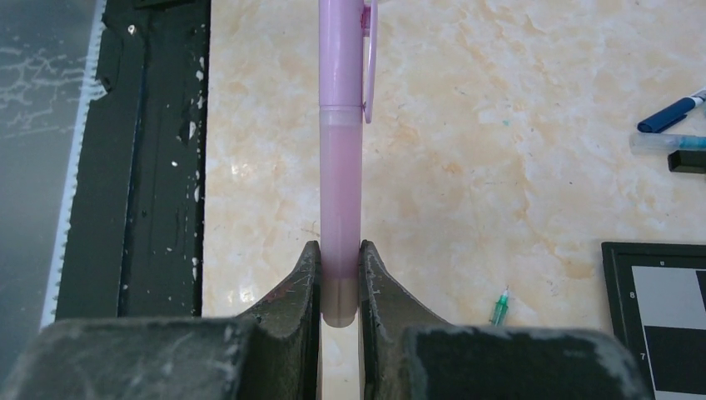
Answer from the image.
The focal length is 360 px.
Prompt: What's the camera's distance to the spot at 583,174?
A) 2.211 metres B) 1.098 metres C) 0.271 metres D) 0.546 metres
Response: C

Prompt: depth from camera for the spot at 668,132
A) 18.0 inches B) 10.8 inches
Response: B

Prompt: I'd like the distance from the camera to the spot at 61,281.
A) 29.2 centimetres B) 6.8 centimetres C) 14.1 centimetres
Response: A

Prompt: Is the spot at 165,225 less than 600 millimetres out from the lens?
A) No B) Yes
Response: B

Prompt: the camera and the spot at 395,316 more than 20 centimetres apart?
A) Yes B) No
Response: B

